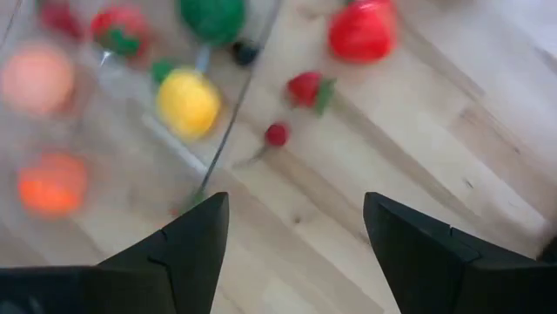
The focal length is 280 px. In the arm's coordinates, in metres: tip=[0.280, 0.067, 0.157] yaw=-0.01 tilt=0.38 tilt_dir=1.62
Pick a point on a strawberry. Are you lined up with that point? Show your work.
Strawberry: pixel (308, 87)
Spot straight below the gripper: (292, 179)
Offset right in the image ≈ 0.013 m
Offset up in the image ≈ 0.084 m
Image right, in the arm's axes = (cos(yaw), sin(yaw)) = (cos(-0.01), sin(-0.01)) = (1.000, -0.010)
Image up, in the arm's axes = (-sin(yaw), cos(yaw)) = (0.010, 1.000)
Move = offset right × image right + offset up × image up = 0.013 × (1.000, -0.010) + 0.084 × (0.010, 1.000) = (0.014, 0.084) m
Goal = tip + move = (0.280, 0.067) + (0.014, 0.084) = (0.294, 0.151) m
Distance to move = √(0.014² + 0.084²) = 0.085 m
Lined up (within 0.02 m)? 0.085 ≥ 0.02, so no
